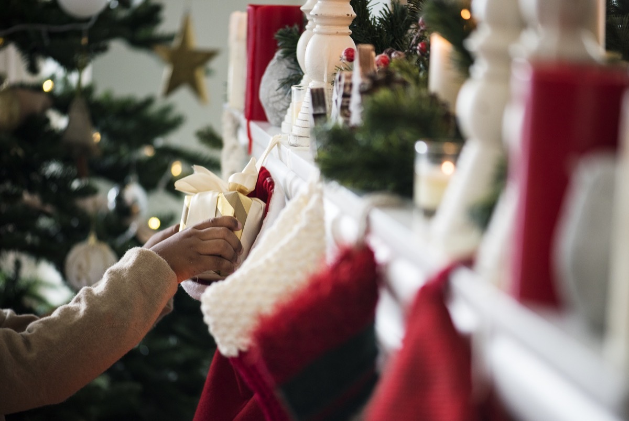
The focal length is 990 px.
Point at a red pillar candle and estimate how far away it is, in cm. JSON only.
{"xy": [263, 48], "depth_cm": 158.0}
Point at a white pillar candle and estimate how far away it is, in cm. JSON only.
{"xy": [237, 60], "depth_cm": 179.0}
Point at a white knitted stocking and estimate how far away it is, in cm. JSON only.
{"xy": [267, 272], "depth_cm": 98.7}
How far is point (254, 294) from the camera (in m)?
0.981
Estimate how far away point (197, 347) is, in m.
2.302
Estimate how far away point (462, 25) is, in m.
0.953
